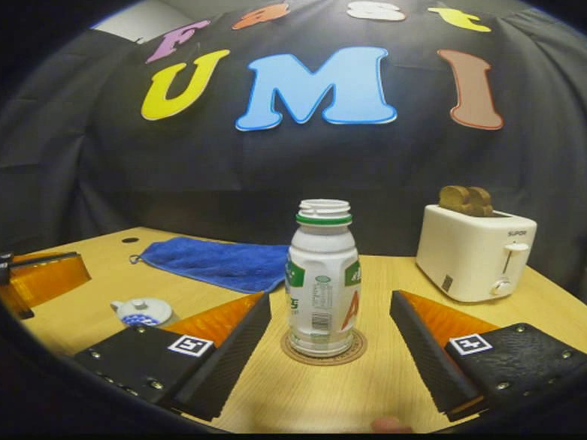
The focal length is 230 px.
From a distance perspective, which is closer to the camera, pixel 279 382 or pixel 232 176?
pixel 279 382

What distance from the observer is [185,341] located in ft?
0.241

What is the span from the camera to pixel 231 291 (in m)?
0.363

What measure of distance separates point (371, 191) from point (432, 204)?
147 mm

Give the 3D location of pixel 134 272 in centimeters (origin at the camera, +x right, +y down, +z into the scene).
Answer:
(-33.9, 12.2, 36.6)

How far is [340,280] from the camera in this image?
0.173m

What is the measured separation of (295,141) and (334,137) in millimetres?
89

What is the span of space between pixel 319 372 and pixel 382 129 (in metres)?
0.498

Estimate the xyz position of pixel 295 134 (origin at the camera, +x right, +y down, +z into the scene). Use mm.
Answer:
(0, -216, 476)

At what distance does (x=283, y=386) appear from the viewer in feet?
0.541

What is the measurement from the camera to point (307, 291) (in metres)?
0.178

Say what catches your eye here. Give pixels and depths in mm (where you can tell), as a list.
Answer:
- blue towel (213, 263): 428 mm
- wooden table (540, 302)
- water bottle (322, 281)

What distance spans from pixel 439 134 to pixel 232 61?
580 mm

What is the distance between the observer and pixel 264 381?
172 mm

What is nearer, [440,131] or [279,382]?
[279,382]

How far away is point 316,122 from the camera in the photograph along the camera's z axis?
45.6 cm

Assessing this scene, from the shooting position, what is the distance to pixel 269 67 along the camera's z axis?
17.16 inches
